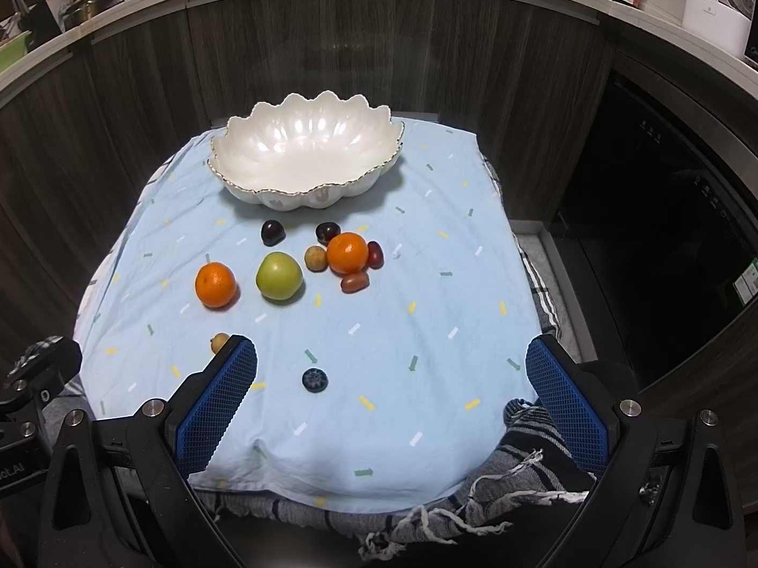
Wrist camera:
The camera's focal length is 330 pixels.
1. I'm wondering whether the green apple is less wide than 89 millimetres.
Yes.
2. Give the depth of the green apple relative to the camera.
306 millimetres.
3. Which of the dark blueberry and the white scalloped bowl is at the front, depth-wise?
The dark blueberry.
